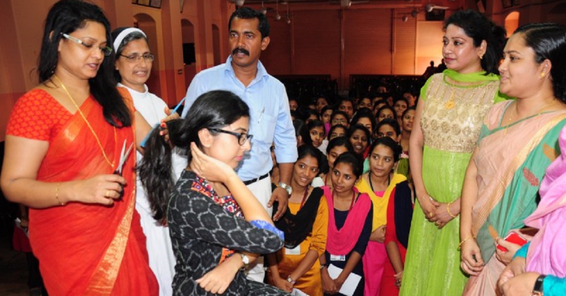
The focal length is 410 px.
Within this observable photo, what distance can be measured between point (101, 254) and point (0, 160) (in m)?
3.29

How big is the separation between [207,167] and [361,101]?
6.12 m

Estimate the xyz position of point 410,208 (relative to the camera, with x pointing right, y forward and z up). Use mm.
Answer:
(911, 2936, -431)

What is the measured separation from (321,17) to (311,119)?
14.1 m

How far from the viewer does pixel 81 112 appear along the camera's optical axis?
4.90ft

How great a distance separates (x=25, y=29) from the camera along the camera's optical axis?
4887mm

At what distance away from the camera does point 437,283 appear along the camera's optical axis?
2262 millimetres

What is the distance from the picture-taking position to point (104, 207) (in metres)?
1.55

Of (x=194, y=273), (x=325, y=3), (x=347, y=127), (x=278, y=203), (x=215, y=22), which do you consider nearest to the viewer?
(x=194, y=273)

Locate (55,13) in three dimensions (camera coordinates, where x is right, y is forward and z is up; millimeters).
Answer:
(-802, 1442, 473)

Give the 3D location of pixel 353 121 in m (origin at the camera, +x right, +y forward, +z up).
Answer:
(0.83, 4.80, 0.31)

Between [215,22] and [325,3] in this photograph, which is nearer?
[215,22]

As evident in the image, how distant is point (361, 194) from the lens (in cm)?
293

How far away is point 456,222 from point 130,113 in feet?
5.65

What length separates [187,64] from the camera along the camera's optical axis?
36.2 feet

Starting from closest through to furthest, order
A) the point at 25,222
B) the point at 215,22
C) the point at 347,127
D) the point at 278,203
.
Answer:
1. the point at 278,203
2. the point at 25,222
3. the point at 347,127
4. the point at 215,22

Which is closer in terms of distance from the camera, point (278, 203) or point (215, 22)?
point (278, 203)

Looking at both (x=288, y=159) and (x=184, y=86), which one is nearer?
(x=288, y=159)

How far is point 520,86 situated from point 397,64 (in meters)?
16.6

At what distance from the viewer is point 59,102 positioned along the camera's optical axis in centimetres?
145

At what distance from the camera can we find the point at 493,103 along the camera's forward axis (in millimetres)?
2084

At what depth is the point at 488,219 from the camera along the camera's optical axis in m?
1.84

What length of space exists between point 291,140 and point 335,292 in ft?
3.80
